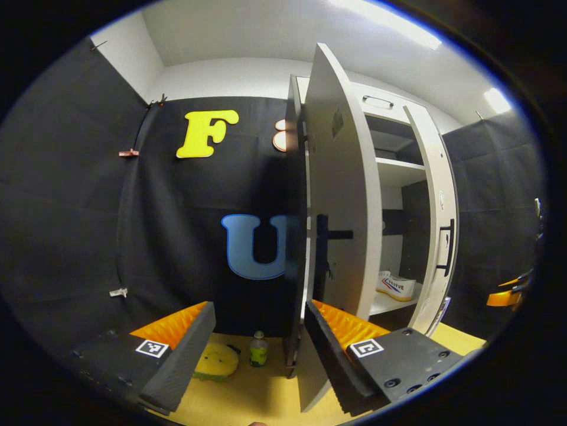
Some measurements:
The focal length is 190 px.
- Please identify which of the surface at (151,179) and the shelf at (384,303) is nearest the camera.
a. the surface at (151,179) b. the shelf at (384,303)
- b
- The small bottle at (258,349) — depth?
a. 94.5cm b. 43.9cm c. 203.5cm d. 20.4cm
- b
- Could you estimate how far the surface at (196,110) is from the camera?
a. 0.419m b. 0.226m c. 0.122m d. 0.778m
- d
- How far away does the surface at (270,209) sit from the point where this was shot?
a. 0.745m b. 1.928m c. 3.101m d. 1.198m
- a
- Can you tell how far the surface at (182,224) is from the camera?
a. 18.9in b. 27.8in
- b
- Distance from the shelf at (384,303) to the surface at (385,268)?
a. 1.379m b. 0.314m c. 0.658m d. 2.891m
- b
